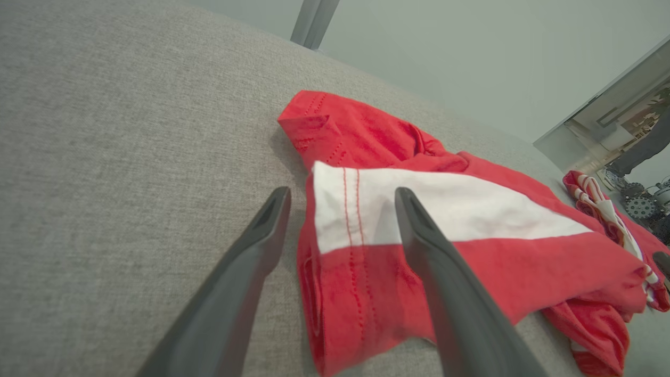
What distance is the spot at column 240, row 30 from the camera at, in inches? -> Somewhere near 9.3 inches.
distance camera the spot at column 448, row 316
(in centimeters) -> The camera is 6.4 centimeters from the spot at column 448, row 316.
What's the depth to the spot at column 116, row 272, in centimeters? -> Estimated at 9.0 centimeters.
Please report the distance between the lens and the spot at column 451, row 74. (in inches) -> It's about 27.9 inches away.
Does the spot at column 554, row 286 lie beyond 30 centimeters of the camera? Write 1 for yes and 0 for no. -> 0
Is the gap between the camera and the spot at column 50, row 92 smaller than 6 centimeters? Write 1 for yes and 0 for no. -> 0
